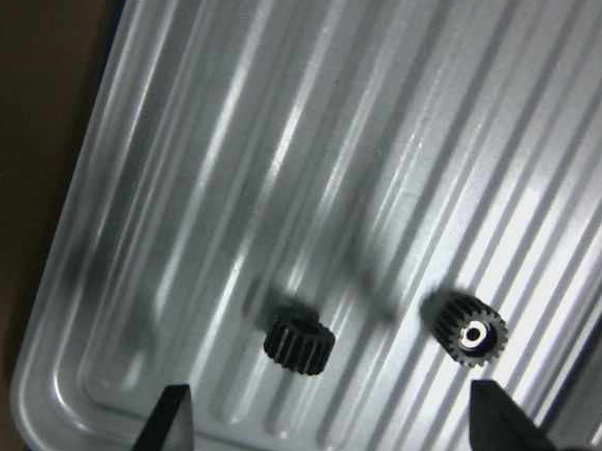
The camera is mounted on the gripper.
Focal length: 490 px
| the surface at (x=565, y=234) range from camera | 0.170 m. |
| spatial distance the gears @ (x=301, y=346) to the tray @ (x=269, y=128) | 0.068 m. |
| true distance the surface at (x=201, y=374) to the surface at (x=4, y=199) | 0.085 m. |
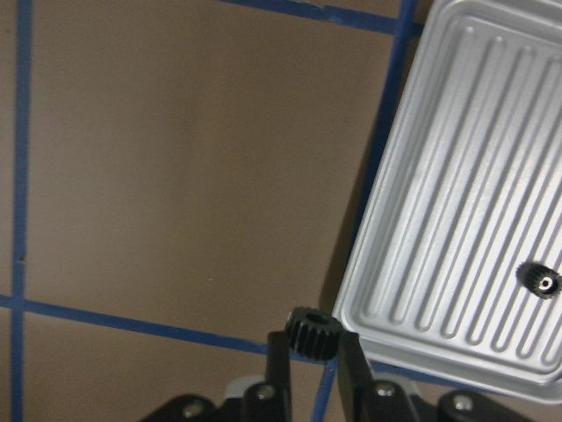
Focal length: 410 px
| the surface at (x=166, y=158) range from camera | 0.279 m. |
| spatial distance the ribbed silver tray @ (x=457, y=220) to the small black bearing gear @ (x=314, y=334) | 0.176 m. |
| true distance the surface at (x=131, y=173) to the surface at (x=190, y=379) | 0.164 m. |
